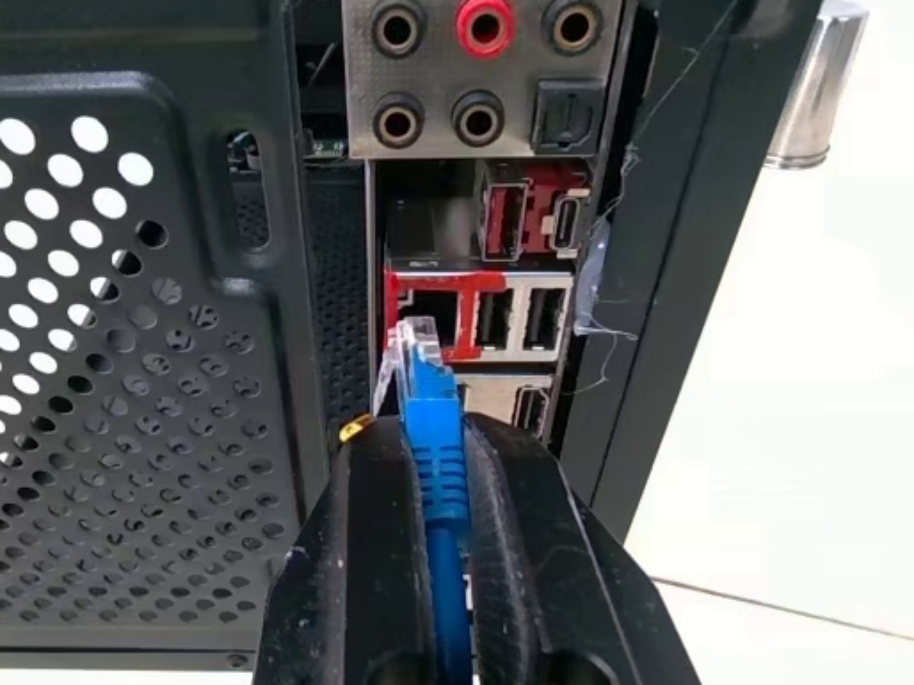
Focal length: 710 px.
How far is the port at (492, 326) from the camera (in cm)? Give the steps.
True size ≈ 1.0 cm
Endpoints: (490, 347), (496, 292)
Apparent size = √((496 − 490)² + (347 − 292)²) = 55 px
Distance from the camera = focal length × true size ÷ apparent size = 710 × 1.0 ÷ 55 = 12.9 cm
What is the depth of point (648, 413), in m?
0.14
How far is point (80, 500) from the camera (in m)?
0.15
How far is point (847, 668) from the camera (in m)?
0.19
